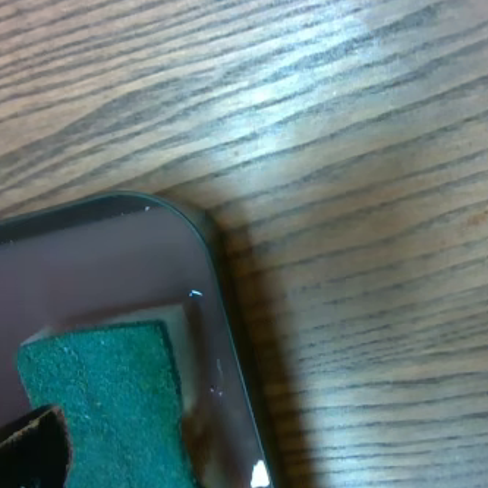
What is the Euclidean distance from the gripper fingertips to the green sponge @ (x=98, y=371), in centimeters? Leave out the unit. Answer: 9
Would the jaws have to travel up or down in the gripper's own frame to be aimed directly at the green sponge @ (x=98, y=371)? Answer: down
